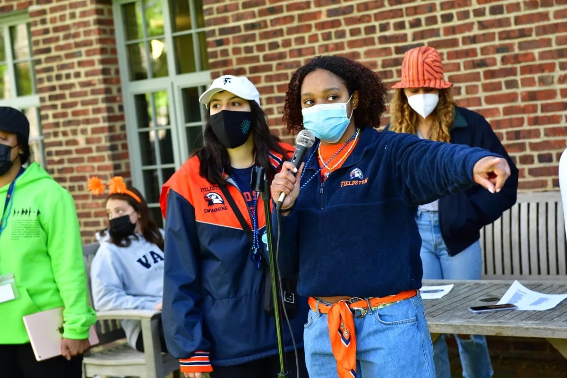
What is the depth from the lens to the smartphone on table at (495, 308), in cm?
346.7
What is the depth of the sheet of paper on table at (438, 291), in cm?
393.0
